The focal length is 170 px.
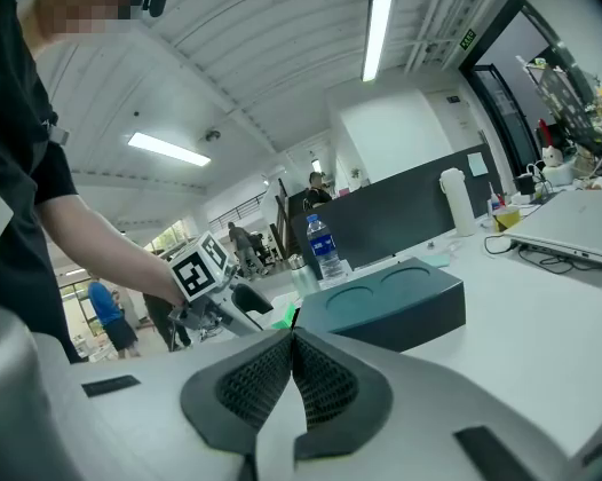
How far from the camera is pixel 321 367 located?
0.249 ft

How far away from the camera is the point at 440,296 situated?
17.7 centimetres

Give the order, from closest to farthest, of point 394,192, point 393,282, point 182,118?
1. point 393,282
2. point 394,192
3. point 182,118

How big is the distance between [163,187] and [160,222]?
1676mm

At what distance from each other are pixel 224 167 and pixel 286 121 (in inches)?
63.37

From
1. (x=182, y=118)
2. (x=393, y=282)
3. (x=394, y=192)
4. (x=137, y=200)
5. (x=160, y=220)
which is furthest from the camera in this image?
(x=160, y=220)

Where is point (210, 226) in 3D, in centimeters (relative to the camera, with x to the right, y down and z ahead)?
(-223.3, -35.1, 393.8)

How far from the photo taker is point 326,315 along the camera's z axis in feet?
0.820

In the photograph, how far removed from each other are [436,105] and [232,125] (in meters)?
3.241

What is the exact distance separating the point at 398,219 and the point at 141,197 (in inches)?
157.91

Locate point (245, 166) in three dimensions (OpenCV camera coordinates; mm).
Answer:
(-1233, -1651, 3578)

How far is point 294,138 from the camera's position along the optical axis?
131.50 inches

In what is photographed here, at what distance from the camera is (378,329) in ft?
0.639

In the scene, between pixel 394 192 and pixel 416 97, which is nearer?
pixel 394 192

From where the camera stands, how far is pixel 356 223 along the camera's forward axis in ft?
1.774

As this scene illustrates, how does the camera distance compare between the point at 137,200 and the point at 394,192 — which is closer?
the point at 394,192

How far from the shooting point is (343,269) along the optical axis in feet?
1.601

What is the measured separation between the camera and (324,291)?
0.346 meters

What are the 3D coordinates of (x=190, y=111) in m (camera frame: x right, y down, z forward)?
(-1.333, -1.571, 1.589)

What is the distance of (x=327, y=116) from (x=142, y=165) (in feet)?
11.061

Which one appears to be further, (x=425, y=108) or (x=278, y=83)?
(x=425, y=108)

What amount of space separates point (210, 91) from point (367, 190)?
197.4cm

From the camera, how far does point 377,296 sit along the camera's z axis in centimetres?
24.4
